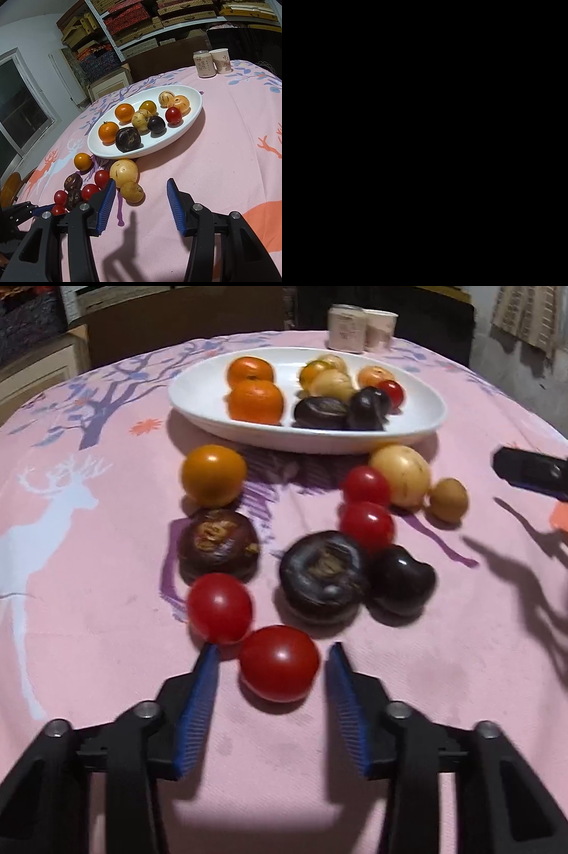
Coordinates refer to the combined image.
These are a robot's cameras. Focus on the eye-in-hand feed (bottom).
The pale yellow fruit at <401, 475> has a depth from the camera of 167mm.
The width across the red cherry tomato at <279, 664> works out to 29mm.
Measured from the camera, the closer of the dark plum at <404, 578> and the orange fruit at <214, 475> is the dark plum.
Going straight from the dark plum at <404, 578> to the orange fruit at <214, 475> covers 111mm.
